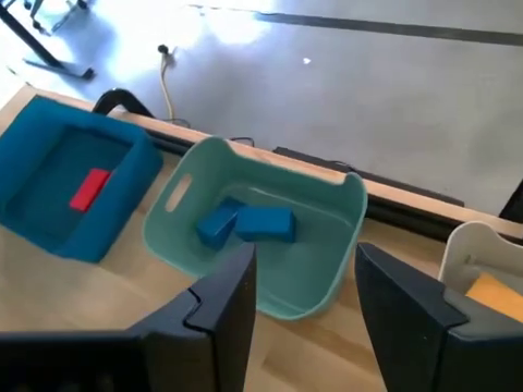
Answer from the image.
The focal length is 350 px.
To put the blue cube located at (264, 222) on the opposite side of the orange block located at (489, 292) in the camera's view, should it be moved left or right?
Right

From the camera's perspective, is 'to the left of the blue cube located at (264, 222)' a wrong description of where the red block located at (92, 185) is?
No

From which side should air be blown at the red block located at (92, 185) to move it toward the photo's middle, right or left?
Left

